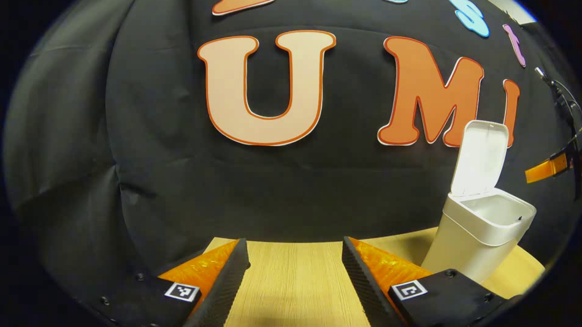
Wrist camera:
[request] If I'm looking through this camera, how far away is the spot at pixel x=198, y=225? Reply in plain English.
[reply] About 551 mm from the camera.
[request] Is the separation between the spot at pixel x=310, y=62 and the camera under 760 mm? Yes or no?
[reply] Yes.
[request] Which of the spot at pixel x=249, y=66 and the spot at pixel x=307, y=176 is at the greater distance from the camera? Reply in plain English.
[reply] It would be the spot at pixel x=307, y=176.
